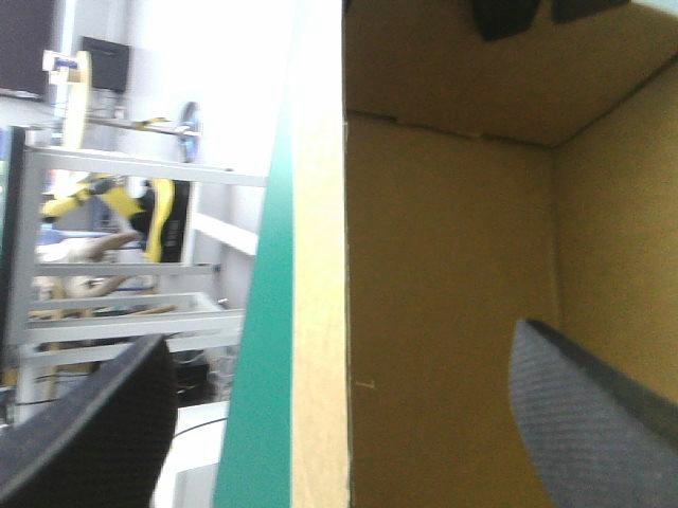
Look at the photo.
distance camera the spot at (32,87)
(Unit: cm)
472 cm
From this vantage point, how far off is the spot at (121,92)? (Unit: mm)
5241 mm
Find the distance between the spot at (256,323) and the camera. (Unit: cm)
71 cm
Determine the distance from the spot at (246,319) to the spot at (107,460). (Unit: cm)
66 cm
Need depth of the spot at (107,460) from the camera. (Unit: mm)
89 mm
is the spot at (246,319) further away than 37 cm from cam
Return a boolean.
True
